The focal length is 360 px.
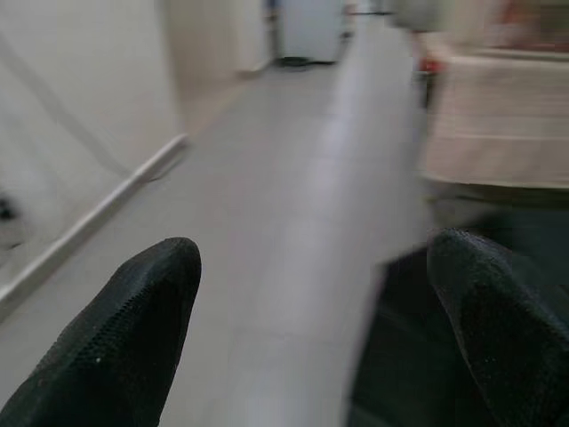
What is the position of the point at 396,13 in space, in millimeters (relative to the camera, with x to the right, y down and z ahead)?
(268, -480, 873)

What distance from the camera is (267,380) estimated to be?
821mm

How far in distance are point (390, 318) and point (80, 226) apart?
3.749ft

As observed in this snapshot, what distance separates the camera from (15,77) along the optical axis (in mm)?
877

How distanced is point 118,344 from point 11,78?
1.082 metres

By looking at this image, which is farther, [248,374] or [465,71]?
[248,374]

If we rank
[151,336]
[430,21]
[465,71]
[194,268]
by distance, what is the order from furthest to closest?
[430,21] → [465,71] → [194,268] → [151,336]

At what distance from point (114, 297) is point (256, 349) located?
0.867 meters

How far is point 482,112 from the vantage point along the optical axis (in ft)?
1.905

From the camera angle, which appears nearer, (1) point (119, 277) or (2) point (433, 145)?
(1) point (119, 277)

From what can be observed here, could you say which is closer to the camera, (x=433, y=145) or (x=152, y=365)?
(x=152, y=365)

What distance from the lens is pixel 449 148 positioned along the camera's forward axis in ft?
2.053

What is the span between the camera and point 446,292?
0.089 m

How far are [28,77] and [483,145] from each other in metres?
1.054

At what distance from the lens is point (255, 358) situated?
0.855 meters

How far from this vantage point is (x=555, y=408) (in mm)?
61

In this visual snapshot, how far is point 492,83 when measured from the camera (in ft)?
1.811

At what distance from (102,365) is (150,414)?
20 mm

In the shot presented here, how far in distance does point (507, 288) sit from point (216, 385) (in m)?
0.859

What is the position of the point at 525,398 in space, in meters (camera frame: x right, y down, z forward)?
(0.042, 0.033, 0.064)

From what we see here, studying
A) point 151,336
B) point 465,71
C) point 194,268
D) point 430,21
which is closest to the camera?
point 151,336

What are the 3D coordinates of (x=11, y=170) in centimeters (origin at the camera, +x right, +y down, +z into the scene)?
(-68.6, -10.1, 89.5)

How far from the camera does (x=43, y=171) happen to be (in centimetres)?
98.7
